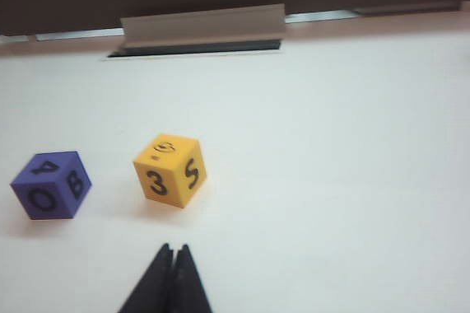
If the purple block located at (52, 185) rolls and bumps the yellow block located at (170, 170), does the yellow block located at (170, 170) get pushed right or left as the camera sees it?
Right.
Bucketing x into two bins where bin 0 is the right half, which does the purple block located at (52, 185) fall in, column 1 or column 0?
Column 1.
